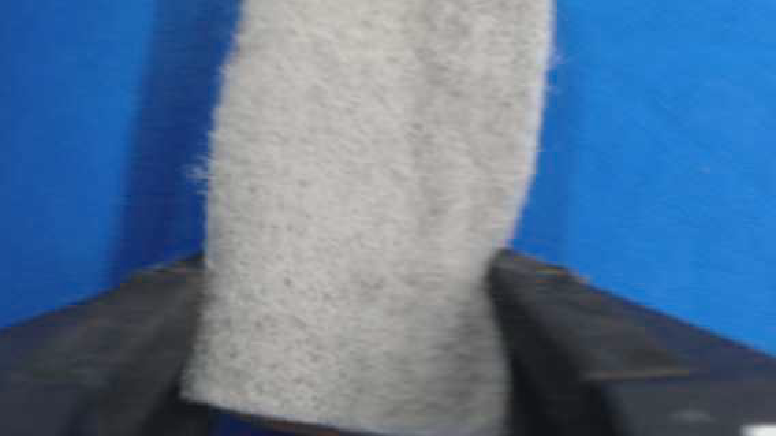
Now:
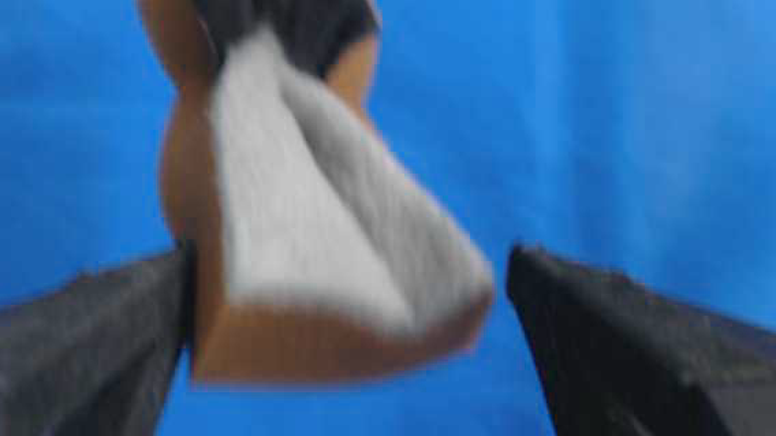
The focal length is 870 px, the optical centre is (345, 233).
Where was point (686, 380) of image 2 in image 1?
on the gripper
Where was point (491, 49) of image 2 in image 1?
out of view
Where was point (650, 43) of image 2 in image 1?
out of view
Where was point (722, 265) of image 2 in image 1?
out of view
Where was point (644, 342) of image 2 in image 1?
on the gripper
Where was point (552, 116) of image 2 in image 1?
out of view
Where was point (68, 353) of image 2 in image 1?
on the gripper
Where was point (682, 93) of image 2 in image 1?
out of view
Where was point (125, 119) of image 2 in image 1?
out of view
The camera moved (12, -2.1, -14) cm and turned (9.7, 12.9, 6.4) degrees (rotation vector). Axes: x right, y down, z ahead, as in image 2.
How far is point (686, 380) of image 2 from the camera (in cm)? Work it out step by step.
Same point in image 1: it moves with the camera, so can't triangulate
Depth by eye ≈ 9.4 cm
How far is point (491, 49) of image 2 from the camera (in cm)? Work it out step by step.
Same point in image 1: out of view, so can't triangulate
Depth by eye ≈ 33.7 cm
